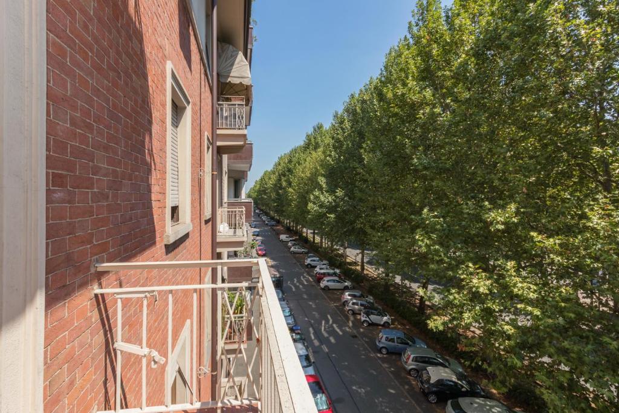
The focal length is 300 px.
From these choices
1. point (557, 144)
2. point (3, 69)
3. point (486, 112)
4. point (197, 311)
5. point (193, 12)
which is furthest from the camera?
point (486, 112)

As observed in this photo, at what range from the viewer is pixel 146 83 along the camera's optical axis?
303 cm

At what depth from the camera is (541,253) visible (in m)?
7.66

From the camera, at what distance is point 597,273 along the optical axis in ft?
21.9

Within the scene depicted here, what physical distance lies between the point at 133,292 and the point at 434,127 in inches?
448

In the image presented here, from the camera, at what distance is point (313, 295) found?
22.0 meters

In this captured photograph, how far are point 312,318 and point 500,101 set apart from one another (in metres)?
14.7

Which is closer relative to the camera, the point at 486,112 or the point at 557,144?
the point at 557,144

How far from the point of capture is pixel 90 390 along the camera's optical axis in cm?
196

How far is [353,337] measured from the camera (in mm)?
16094

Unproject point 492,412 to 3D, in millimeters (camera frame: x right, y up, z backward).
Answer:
(5641, -6337, -9109)

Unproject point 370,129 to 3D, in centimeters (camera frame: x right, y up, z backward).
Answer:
(323, 412, -1577)

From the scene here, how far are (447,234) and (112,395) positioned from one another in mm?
9466

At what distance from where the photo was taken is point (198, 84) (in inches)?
245

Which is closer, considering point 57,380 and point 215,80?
point 57,380

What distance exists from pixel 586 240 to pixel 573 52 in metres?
5.25

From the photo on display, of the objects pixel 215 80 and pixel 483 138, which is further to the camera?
pixel 483 138

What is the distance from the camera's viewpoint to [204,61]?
6.86 metres

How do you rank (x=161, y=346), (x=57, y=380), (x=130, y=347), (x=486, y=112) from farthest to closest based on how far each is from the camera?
(x=486, y=112), (x=161, y=346), (x=130, y=347), (x=57, y=380)

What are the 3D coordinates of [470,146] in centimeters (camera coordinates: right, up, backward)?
(542, 201, -996)

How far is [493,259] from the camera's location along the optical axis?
8453 millimetres

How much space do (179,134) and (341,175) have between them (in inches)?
678

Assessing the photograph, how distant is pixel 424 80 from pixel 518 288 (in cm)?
918
